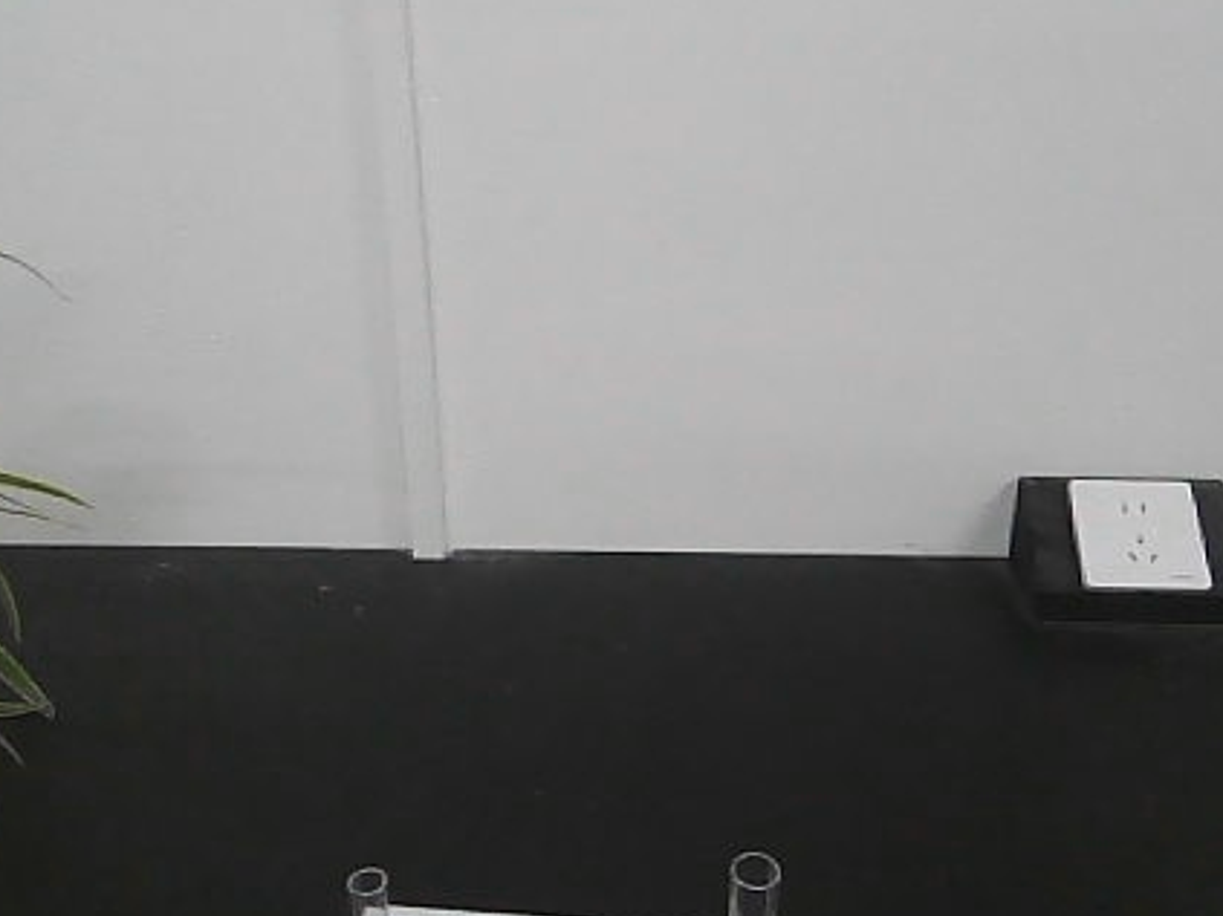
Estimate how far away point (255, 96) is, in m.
0.94
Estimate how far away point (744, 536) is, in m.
1.06
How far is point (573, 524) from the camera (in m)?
1.07
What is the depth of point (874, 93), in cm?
92.6
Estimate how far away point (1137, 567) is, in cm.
98.2
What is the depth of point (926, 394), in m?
1.01
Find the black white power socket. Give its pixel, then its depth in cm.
(1088, 550), 98.7 cm
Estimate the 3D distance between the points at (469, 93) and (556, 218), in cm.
10.0
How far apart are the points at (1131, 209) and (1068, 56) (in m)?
0.11
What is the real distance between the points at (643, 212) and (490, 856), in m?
0.44
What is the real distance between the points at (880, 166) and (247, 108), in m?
0.42
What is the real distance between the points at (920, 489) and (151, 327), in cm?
56.6
